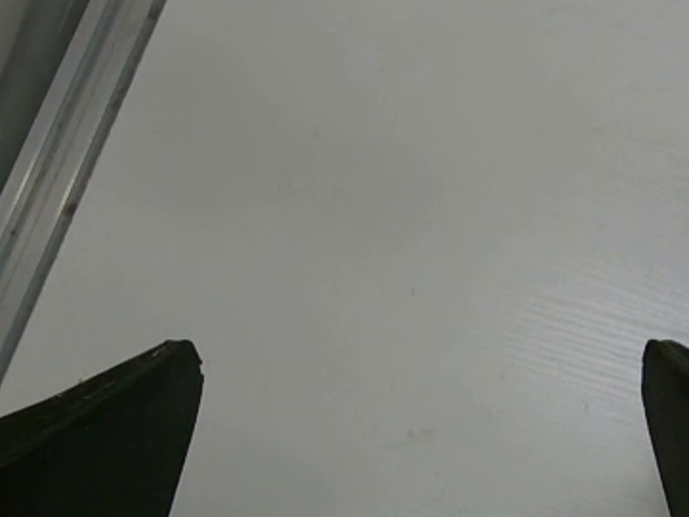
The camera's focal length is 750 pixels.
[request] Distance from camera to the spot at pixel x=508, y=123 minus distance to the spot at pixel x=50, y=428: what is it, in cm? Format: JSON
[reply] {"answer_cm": 30.4}
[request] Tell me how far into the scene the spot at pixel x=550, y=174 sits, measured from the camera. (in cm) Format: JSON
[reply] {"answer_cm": 40.1}
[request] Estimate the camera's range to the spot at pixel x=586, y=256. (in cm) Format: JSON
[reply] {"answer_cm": 39.0}
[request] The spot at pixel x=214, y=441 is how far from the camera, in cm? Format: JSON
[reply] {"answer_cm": 37.8}
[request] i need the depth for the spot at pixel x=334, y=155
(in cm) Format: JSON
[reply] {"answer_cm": 40.8}
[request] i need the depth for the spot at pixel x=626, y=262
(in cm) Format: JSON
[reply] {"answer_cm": 38.8}
